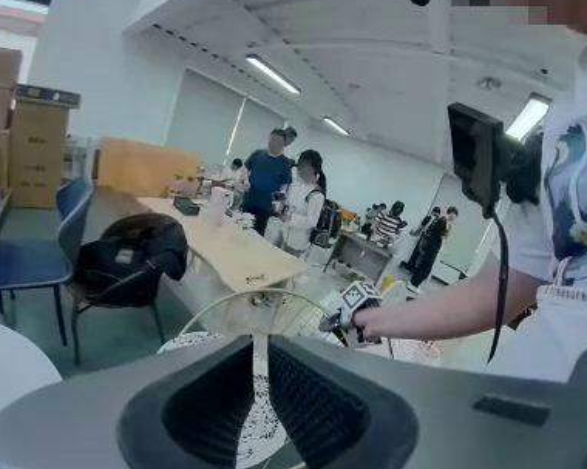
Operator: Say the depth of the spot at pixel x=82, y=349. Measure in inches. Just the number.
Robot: 33.9
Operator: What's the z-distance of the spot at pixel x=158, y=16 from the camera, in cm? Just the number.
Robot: 174.6
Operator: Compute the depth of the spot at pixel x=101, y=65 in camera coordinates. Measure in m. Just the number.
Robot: 2.011
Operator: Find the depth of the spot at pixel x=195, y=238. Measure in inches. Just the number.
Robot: 59.0
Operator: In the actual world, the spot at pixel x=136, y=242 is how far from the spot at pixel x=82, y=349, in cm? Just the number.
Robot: 66.4
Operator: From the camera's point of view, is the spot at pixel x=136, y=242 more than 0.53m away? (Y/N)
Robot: Y
